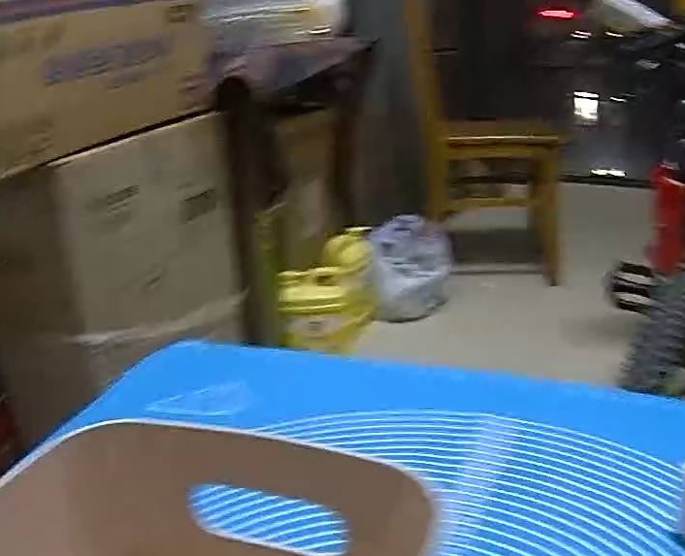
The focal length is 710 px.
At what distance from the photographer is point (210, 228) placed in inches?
49.87

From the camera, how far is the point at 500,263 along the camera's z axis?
2.26 meters

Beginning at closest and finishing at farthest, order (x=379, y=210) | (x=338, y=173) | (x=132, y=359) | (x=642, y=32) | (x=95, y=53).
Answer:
(x=95, y=53), (x=132, y=359), (x=642, y=32), (x=338, y=173), (x=379, y=210)

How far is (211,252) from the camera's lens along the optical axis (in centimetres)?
126.8

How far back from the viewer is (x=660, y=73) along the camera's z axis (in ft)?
3.86

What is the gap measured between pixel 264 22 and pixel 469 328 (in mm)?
900

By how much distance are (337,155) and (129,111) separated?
845mm

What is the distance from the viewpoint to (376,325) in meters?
1.85

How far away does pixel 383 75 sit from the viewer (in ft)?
6.99

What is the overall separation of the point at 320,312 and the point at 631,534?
1217 millimetres

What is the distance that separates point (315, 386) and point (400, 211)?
1.71m

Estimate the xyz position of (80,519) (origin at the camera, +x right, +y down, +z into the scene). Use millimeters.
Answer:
(-137, 116, 340)

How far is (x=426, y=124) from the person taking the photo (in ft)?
6.53

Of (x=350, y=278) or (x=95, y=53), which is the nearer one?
(x=95, y=53)

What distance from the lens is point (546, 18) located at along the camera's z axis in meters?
2.93

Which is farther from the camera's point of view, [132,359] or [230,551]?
[132,359]

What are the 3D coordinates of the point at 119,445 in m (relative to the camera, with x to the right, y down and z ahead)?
(-0.112, 0.079, 0.344)
